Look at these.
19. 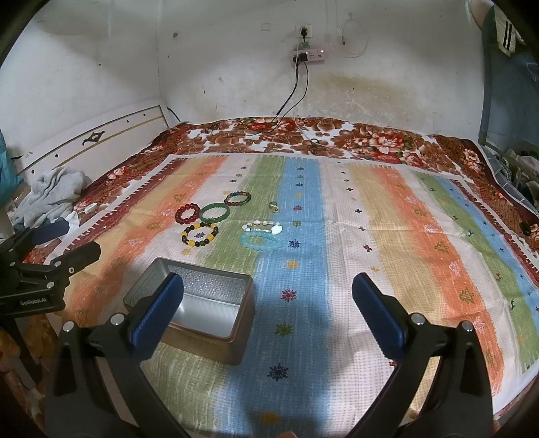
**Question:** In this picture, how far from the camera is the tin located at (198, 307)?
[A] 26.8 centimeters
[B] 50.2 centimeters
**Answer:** [A] 26.8 centimeters

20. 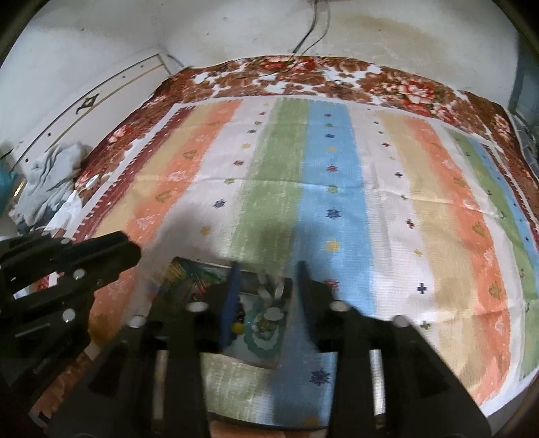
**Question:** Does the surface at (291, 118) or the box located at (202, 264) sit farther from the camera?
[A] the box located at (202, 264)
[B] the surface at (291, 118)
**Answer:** [B] the surface at (291, 118)

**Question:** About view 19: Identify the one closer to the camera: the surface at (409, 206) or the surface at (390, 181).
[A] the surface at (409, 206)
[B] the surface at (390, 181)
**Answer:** [A] the surface at (409, 206)

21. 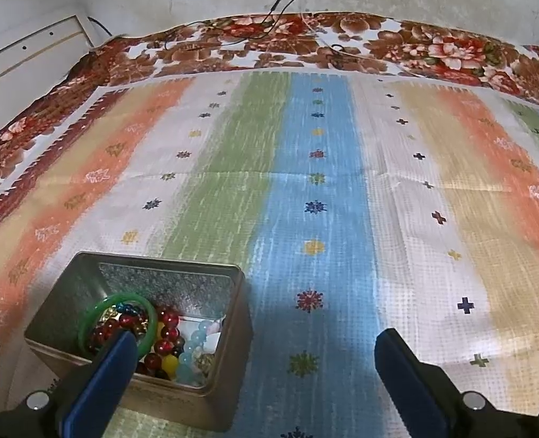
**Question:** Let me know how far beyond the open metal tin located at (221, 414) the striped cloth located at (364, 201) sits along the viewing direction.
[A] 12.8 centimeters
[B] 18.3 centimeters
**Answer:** [B] 18.3 centimeters

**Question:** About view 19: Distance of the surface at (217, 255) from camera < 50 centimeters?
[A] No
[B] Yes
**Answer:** [B] Yes

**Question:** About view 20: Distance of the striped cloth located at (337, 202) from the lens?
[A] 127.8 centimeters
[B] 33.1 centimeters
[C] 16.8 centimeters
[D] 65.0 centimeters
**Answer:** [B] 33.1 centimeters

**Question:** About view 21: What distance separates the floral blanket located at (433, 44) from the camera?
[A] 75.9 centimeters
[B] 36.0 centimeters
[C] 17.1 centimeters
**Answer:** [A] 75.9 centimeters

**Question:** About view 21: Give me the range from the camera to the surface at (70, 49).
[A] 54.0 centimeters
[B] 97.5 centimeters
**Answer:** [B] 97.5 centimeters

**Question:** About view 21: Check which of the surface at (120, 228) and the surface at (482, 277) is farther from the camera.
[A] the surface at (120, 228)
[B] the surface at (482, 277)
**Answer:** [A] the surface at (120, 228)

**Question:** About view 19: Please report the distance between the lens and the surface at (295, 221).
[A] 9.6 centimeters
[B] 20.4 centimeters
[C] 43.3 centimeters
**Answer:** [C] 43.3 centimeters

